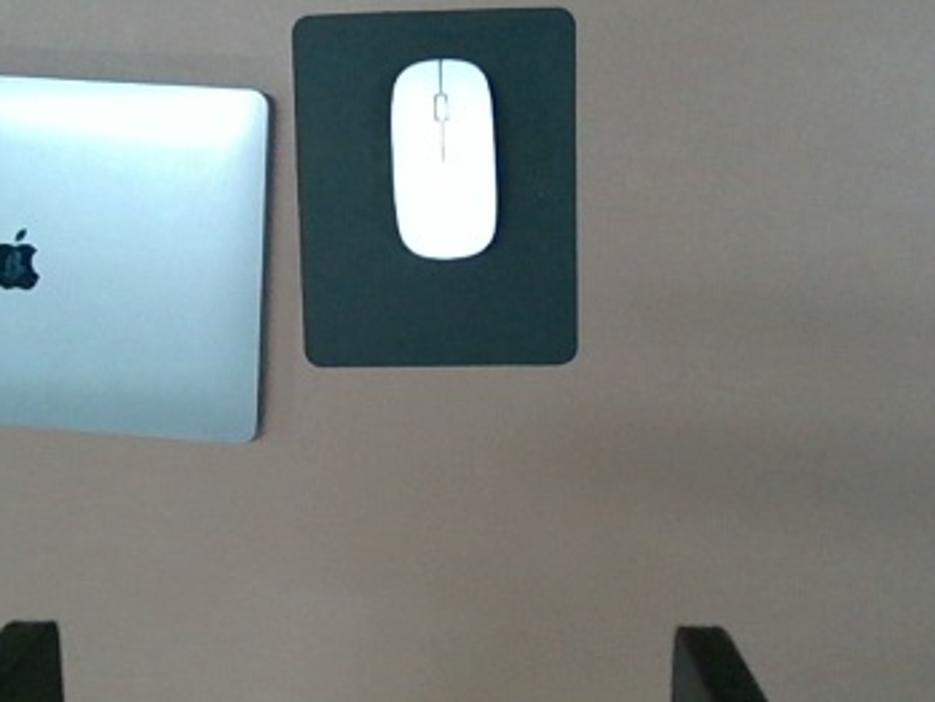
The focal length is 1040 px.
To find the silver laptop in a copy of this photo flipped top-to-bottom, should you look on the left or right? left
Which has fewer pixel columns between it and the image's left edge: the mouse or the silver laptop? the silver laptop
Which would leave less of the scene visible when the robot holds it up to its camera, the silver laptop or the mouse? the silver laptop
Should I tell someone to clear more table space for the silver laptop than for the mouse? yes
